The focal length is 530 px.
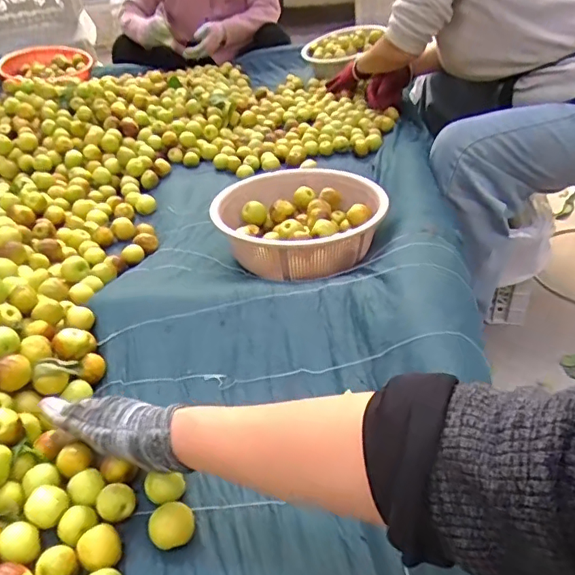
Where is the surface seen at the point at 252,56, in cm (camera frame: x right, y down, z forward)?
(-12.9, -85.4, 194.9)

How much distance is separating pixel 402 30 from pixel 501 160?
38.2cm

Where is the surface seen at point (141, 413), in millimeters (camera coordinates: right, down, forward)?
(-118, 102, 427)

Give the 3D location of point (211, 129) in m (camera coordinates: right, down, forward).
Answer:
(-0.178, -0.371, 1.241)

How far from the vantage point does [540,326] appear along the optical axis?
47.41 inches

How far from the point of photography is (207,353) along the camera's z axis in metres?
0.607

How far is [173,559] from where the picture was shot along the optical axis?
17.27 inches

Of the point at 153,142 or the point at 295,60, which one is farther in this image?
the point at 295,60

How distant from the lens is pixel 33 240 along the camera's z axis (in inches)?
32.68

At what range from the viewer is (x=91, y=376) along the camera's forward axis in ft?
1.957

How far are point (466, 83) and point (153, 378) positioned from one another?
107.8 cm

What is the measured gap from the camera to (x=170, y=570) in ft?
1.419

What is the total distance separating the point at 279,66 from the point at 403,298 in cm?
144.8

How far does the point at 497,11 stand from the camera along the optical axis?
1136mm

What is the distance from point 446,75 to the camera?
4.310ft

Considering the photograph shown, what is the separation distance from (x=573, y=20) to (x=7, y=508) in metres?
1.260

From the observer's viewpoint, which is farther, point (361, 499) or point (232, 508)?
point (232, 508)

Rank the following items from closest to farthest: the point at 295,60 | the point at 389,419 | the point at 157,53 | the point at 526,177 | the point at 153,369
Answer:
the point at 389,419 < the point at 153,369 < the point at 526,177 < the point at 295,60 < the point at 157,53

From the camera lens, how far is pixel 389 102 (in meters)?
1.309

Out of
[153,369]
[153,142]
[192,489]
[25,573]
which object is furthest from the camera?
[153,142]

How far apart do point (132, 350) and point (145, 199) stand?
1.438ft

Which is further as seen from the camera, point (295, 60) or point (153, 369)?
point (295, 60)
